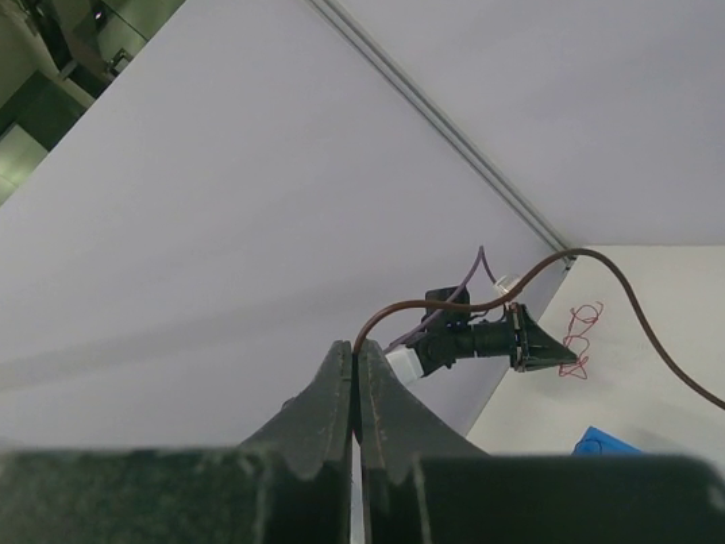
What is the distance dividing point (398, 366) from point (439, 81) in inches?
22.03

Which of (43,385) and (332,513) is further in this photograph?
(43,385)

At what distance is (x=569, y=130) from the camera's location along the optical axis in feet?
2.952

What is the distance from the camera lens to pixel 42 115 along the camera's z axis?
3.561m

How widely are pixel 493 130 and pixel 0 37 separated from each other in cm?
309.3

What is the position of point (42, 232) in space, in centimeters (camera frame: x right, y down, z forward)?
(-51.1, -6.2, 83.5)

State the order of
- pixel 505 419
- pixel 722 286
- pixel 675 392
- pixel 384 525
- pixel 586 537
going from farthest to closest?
pixel 505 419 → pixel 722 286 → pixel 675 392 → pixel 384 525 → pixel 586 537

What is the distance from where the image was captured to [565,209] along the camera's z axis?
1108mm

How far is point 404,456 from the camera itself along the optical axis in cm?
6.8

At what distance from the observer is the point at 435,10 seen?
0.857m

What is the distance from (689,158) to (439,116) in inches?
18.40

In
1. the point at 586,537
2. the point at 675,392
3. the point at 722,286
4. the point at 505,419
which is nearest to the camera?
the point at 586,537

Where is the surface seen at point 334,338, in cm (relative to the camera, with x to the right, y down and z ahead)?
(-5.6, 13.0, 103.6)

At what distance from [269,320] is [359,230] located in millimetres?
250

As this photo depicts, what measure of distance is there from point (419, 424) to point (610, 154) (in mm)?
925

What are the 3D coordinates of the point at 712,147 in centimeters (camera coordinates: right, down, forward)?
(49.8, -17.7, 74.8)

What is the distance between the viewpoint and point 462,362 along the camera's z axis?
3.825ft

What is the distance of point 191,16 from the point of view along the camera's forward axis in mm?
908

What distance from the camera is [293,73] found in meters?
0.980

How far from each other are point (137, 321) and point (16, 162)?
3336 mm

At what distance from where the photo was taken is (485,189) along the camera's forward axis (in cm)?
115.4

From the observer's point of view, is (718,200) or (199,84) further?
(199,84)

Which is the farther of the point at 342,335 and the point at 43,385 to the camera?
the point at 342,335
